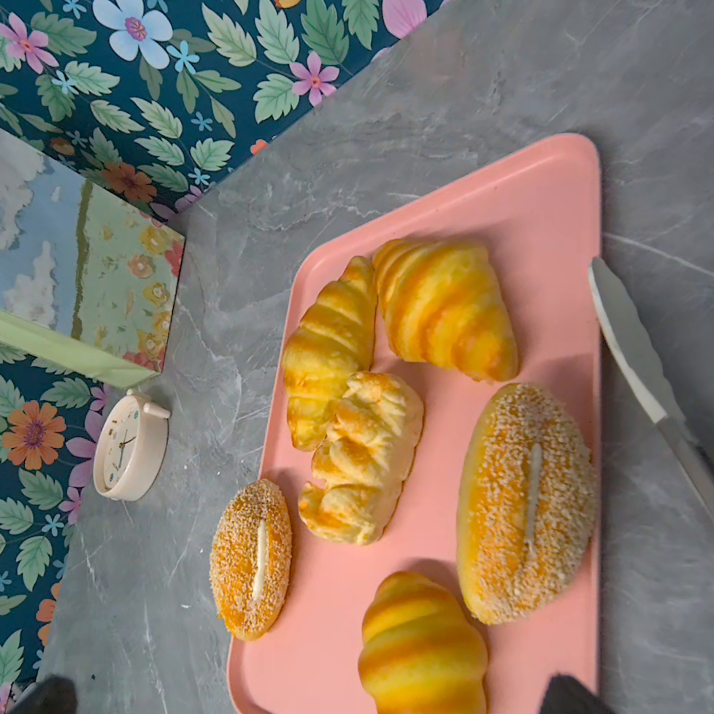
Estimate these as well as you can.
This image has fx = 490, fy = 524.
which direction does the bread at pixel (365, 459) need to be dragged to reach the tray at pixel (544, 224), right or left?

Right

In the displayed image, does the tray at pixel (544, 224) lie down or up relative to the bread at pixel (365, 459)?

Up

